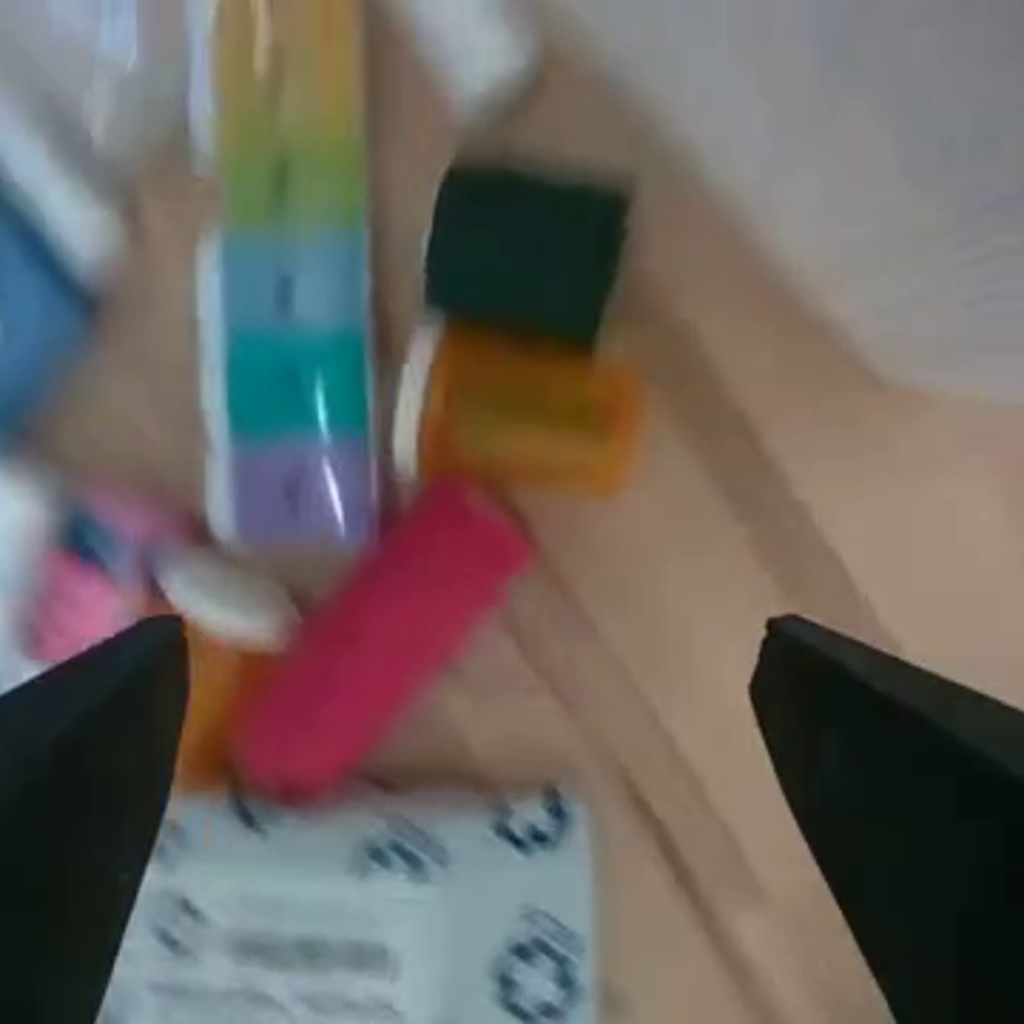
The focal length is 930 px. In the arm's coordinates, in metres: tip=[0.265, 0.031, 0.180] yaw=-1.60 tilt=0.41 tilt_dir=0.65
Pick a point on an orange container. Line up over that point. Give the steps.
Orange container: at (519, 413)
Spot straight below the gripper: (596, 540)
Offset right in the picture ≈ -0.021 m
Offset up in the picture ≈ 0.039 m
Picture right, in the arm's axes = (cos(yaw), sin(yaw)) = (cos(-1.60), sin(-1.60)) = (-0.029, -1.000)
Picture up, in the arm's axes = (-sin(yaw), cos(yaw)) = (1.000, -0.029)
Move = offset right × picture right + offset up × picture up = -0.021 × (-0.029, -1.000) + 0.039 × (1.000, -0.029) = (0.040, 0.020) m
Target = tip + move = (0.265, 0.031) + (0.040, 0.020) = (0.305, 0.051) m
Distance to move = √(0.040² + 0.020²) = 0.045 m
Already lined up (within 0.02 m)? 0.045 ≥ 0.02, so no
